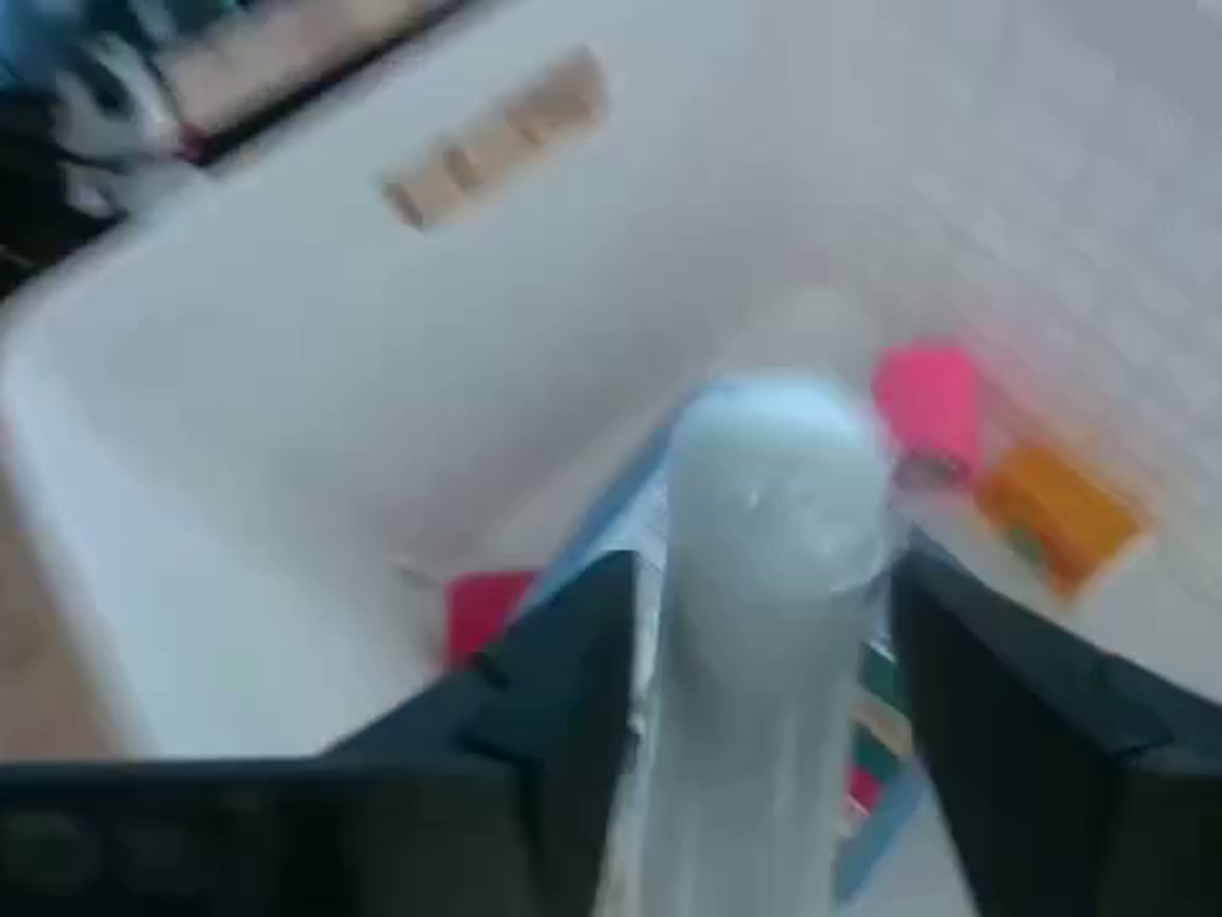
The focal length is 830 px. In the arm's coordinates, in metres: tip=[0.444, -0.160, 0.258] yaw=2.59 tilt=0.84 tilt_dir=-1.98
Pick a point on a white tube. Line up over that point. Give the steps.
White tube: pixel (747, 599)
Going straight down, the gripper lands at: (786, 600)
Gap right in the picture ≈ -0.005 m
Gap up in the picture ≈ -0.002 m
Picture right, in the arm's axes = (cos(yaw), sin(yaw)) = (cos(2.59), sin(2.59)) = (-0.852, 0.524)
Picture up, in the arm's axes = (-sin(yaw), cos(yaw)) = (-0.524, -0.852)
Move = gap right × picture right + gap up × picture up = -0.005 × (-0.852, 0.524) + (-0.002) × (-0.524, -0.852) = (0.005, -0.001) m
Target = tip + move = (0.444, -0.160) + (0.005, -0.001) = (0.449, -0.161) m
Distance to move = √(0.005² + (-0.001)²) = 0.005 m
Lined up to begin with (within 0.02 m)? 0.005 < 0.02, so yes
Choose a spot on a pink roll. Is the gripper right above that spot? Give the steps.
Pink roll: pixel (925, 411)
Going straight down, the gripper lands at: (786, 600)
Gap right in the picture ≈ 0.051 m
Gap up in the picture ≈ 0.154 m
Picture right, in the arm's axes = (cos(yaw), sin(yaw)) = (cos(2.59), sin(2.59)) = (-0.852, 0.524)
Picture up, in the arm's axes = (-sin(yaw), cos(yaw)) = (-0.524, -0.852)
Move = gap right × picture right + gap up × picture up = 0.051 × (-0.852, 0.524) + 0.154 × (-0.524, -0.852) = (-0.124, -0.104) m
Target = tip + move = (0.444, -0.160) + (-0.124, -0.104) = (0.320, -0.264) m
Distance to move = √((-0.124)² + (-0.104)²) = 0.162 m
Lined up (within 0.02 m)? 0.162 ≥ 0.02, so no
